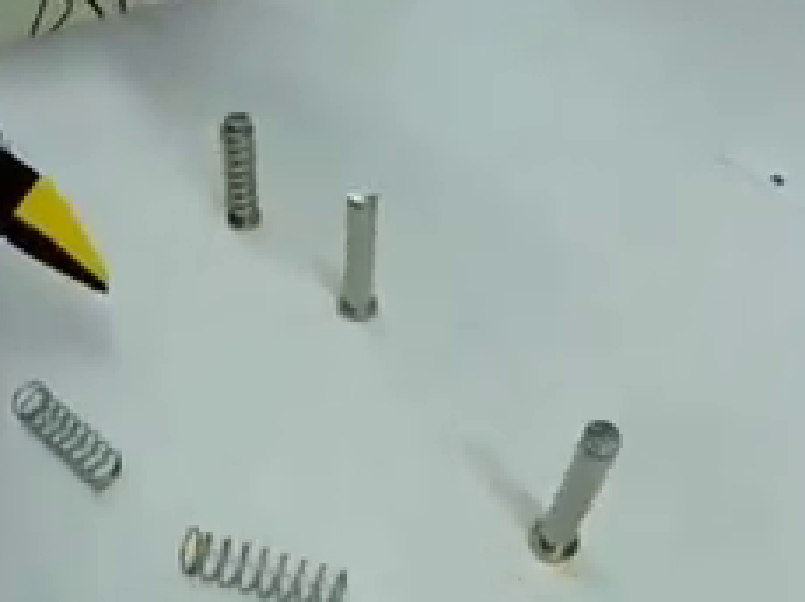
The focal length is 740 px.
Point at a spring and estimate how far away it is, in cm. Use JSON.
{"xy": [267, 575], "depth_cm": 21.8}
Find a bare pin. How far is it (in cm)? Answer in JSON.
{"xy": [572, 491], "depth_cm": 20.4}
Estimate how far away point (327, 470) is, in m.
0.254
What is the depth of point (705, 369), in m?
0.287
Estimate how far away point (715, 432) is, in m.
0.262
